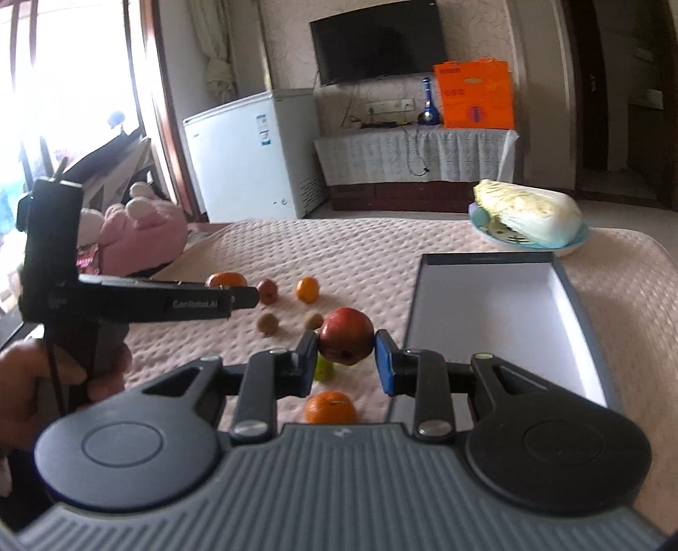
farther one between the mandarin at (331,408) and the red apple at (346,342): the mandarin
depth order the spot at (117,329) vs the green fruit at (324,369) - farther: the green fruit at (324,369)
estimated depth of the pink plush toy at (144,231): 0.523 metres
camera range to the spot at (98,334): 0.146 metres
